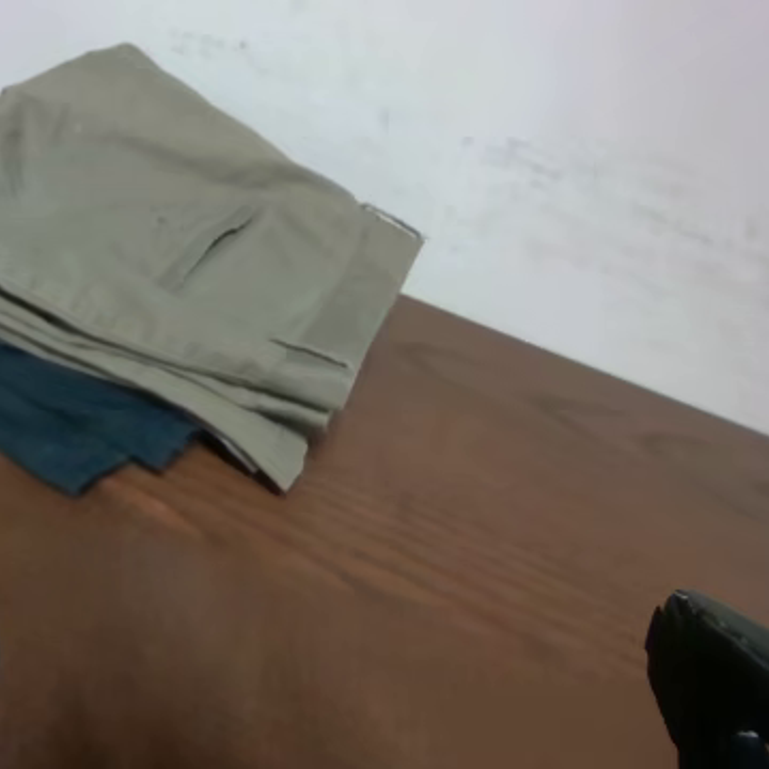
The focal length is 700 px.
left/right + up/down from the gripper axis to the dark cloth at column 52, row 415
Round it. Left by 13cm; down by 8cm
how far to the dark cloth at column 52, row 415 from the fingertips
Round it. Approximately 26cm
